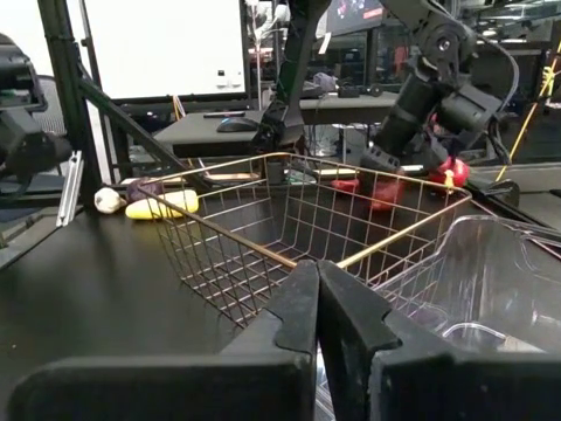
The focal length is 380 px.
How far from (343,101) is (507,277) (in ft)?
2.951

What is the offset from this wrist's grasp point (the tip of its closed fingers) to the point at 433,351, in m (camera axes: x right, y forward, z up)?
(0.011, -0.052, -0.002)

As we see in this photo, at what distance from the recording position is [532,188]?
137.46 inches

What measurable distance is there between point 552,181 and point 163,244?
4147 mm

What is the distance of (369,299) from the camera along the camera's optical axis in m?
0.078

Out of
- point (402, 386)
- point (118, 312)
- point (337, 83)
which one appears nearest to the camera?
point (402, 386)

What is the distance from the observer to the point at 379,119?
1.114 meters

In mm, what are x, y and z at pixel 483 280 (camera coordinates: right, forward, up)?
(187, 345, -64)

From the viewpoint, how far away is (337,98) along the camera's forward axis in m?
1.189

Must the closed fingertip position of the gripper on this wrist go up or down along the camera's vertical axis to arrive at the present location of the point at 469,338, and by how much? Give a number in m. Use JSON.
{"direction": "down", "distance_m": 0.099}

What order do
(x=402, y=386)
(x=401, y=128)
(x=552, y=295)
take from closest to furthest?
(x=402, y=386), (x=552, y=295), (x=401, y=128)

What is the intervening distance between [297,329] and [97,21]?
373.7cm

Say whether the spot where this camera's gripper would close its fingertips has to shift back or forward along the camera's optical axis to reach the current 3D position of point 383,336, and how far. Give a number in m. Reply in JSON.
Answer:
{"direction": "back", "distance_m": 0.046}

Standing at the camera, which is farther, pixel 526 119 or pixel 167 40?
pixel 167 40

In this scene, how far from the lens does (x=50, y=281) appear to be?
1.583 ft

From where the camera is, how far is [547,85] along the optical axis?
7.922 feet

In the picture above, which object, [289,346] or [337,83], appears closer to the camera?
[289,346]

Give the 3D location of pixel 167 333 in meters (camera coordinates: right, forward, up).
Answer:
(-0.111, 0.373, -0.121)

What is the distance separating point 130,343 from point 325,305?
0.334 meters

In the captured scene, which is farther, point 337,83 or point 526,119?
point 526,119

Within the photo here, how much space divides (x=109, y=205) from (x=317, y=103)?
67.6cm

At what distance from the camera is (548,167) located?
4019mm

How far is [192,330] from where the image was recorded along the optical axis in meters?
0.377

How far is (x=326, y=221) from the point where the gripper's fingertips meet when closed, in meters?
0.522

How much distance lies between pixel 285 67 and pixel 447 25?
0.271m

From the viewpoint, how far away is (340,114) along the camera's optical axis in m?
1.097

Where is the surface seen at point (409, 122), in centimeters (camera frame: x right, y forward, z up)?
(19.2, 56.2, 13.1)
